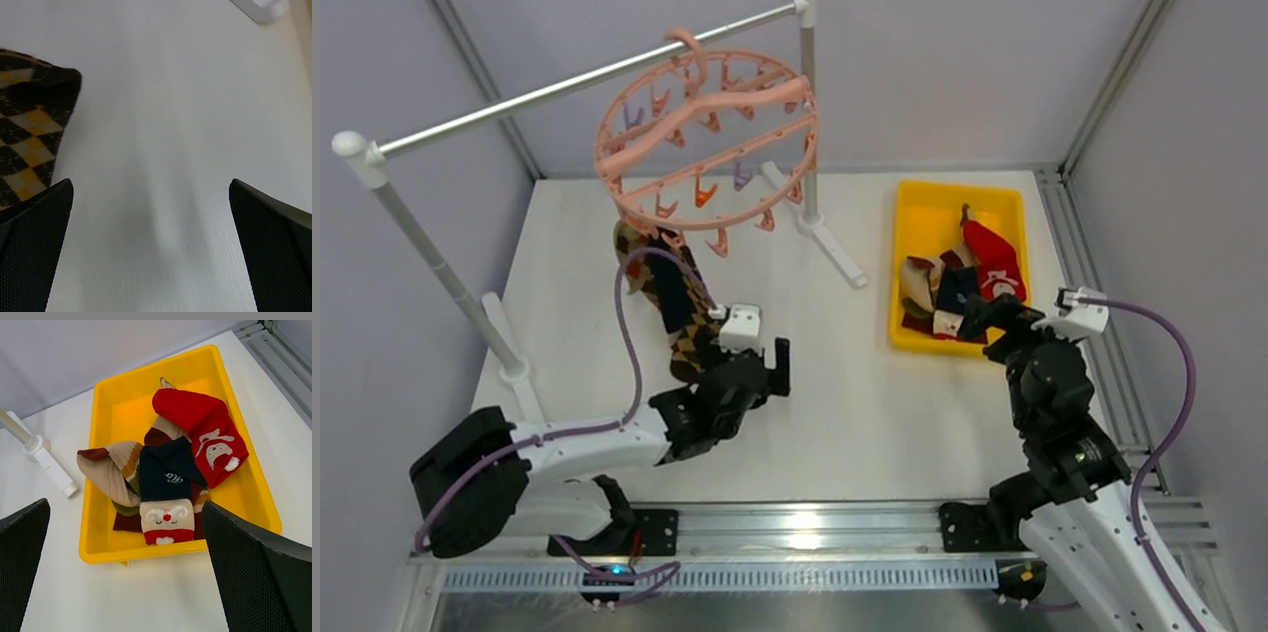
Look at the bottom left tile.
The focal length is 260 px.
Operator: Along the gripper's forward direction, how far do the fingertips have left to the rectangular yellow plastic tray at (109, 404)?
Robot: Roughly 38.6 centimetres.
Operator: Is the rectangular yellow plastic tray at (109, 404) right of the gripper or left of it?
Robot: Left.
